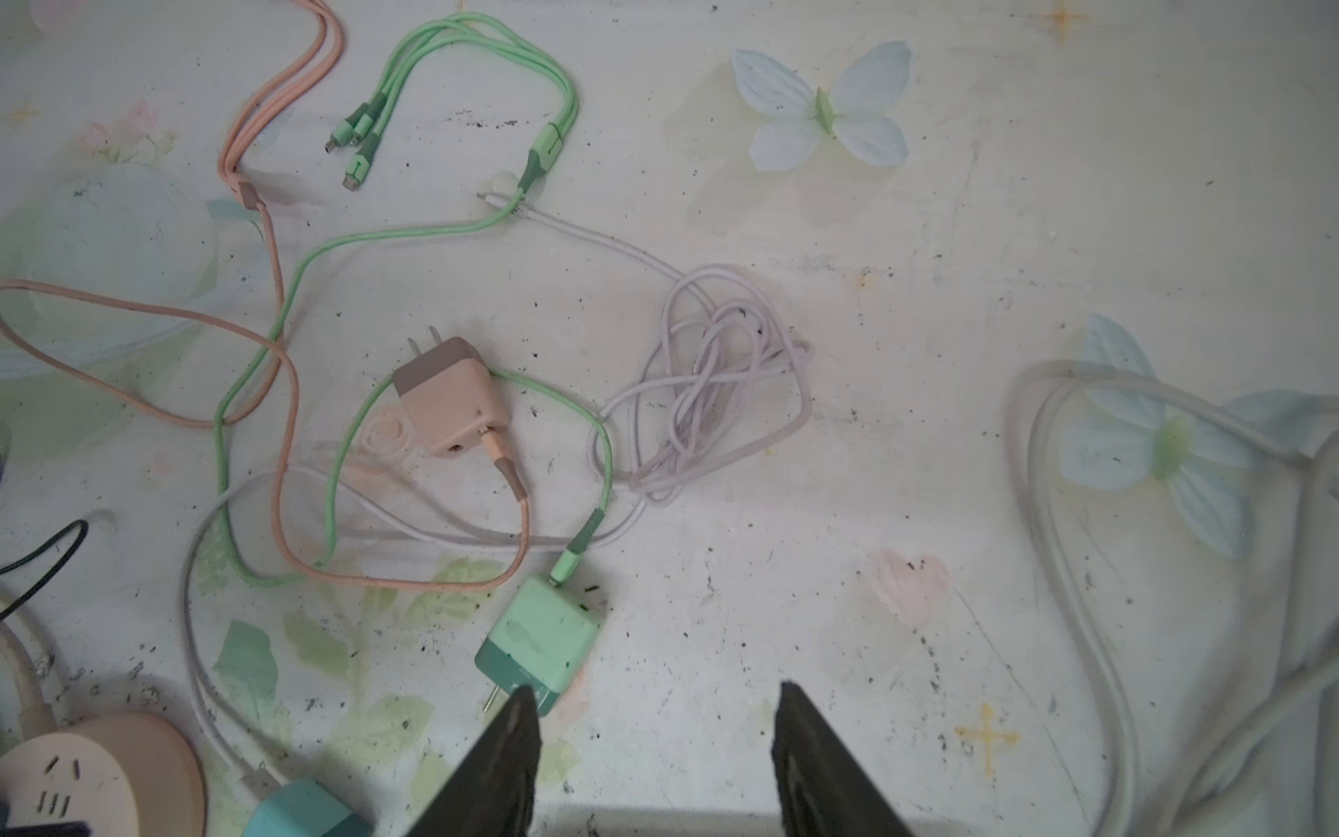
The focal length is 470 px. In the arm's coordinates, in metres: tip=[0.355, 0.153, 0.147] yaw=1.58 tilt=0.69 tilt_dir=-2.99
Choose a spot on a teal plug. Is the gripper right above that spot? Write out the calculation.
Teal plug: pixel (537, 646)
Going straight down, the gripper lands at: (685, 616)
Gap right in the image ≈ -0.064 m
Gap up in the image ≈ -0.008 m
Image right, in the arm's axes = (cos(yaw), sin(yaw)) = (cos(1.58), sin(1.58)) = (-0.009, 1.000)
Image up, in the arm's axes = (-sin(yaw), cos(yaw)) = (-1.000, -0.009)
Move = gap right * image right + gap up * image up = -0.064 * (-0.009, 1.000) + (-0.008) * (-1.000, -0.009) = (0.009, -0.064) m
Goal = tip + move = (0.355, 0.153) + (0.009, -0.064) = (0.364, 0.089) m
Length of the move = sqrt(0.009^2 + (-0.064)^2) = 0.065 m
Lined up (within 0.02 m)? 0.065 >= 0.02, so no
